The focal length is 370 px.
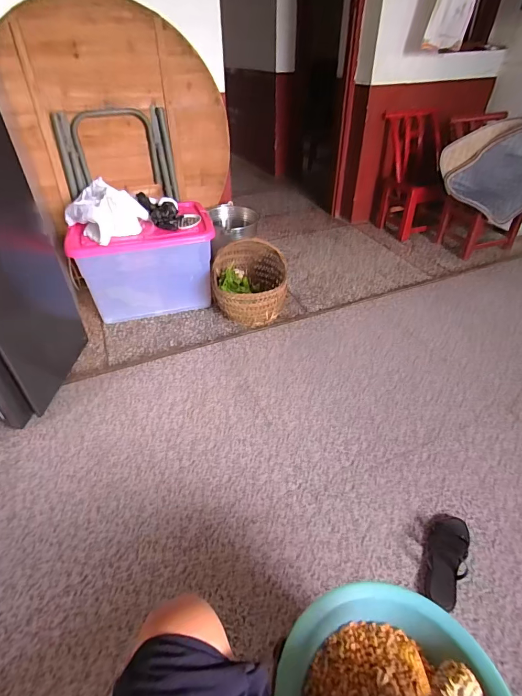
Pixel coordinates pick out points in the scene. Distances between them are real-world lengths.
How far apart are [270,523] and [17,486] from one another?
0.764 metres

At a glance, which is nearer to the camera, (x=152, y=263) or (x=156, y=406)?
(x=156, y=406)

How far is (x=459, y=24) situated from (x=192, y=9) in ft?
4.325

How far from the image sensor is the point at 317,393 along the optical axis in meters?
1.393

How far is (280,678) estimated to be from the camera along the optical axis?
0.600 m

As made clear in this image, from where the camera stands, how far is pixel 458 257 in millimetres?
2261

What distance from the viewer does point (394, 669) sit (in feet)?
1.885

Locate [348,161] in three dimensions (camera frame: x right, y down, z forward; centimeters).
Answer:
(58.9, -126.2, 252.5)

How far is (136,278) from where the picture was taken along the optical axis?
1.759 m

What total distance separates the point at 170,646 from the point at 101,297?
1586 mm

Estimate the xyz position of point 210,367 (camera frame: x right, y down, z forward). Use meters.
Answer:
(-0.203, 0.080, 1.519)

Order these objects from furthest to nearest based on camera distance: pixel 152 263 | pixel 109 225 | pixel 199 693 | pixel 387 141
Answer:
pixel 387 141, pixel 152 263, pixel 109 225, pixel 199 693

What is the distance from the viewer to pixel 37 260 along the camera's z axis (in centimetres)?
135.4

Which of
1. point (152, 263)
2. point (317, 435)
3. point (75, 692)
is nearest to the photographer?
point (75, 692)

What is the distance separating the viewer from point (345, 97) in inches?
91.90

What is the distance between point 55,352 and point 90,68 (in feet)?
3.947

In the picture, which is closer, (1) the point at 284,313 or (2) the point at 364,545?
(2) the point at 364,545

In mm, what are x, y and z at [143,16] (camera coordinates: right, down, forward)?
(-490, -1380, 1557)

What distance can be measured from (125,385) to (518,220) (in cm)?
233.4

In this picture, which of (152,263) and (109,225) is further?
(152,263)

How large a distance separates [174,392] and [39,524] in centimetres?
57.5

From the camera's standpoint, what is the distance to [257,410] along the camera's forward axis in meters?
1.346

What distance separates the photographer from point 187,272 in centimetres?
175.5
